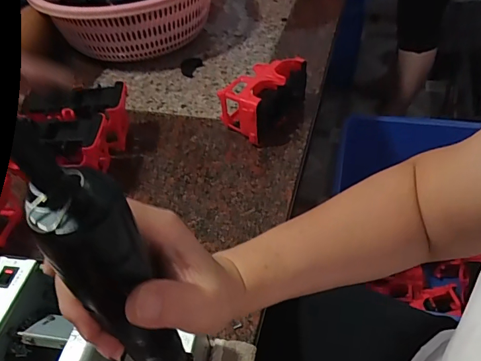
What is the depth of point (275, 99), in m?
0.619
